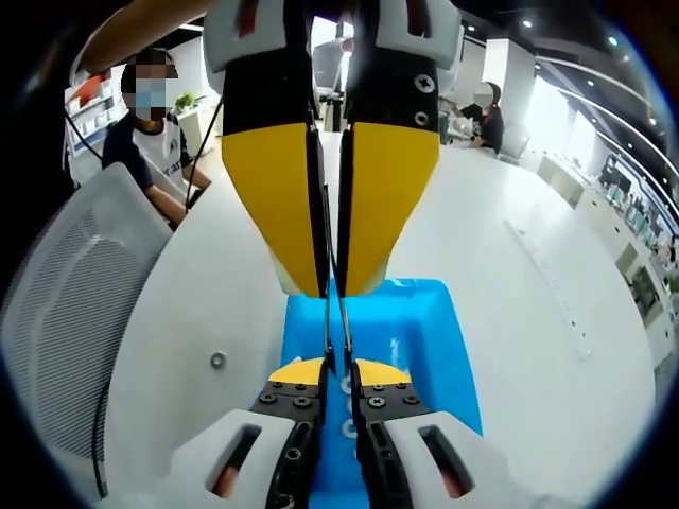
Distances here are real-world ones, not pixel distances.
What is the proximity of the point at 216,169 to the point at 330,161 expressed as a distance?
2252mm

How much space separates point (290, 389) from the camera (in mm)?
74

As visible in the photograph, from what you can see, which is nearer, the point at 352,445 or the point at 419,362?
the point at 352,445

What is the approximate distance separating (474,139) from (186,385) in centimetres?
222.3

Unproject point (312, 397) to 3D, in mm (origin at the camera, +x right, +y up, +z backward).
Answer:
(-11, -50, -70)

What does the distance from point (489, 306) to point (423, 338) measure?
0.104 metres

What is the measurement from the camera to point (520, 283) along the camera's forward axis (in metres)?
0.236

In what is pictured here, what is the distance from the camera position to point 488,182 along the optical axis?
18.33 inches

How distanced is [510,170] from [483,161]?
147 mm

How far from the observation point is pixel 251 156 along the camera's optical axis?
4.5cm

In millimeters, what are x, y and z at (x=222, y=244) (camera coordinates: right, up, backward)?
(-154, 19, -260)

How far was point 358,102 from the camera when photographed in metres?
0.042

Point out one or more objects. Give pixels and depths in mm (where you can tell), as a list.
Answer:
- small blue plastic container (436, 338): 160 mm
- thin metal tweezers (344, 316)

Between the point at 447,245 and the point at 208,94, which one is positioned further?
the point at 208,94

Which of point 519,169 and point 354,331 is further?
point 519,169

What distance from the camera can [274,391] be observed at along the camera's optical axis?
0.234 feet

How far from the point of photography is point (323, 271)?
2.49 inches

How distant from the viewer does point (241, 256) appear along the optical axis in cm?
24.7
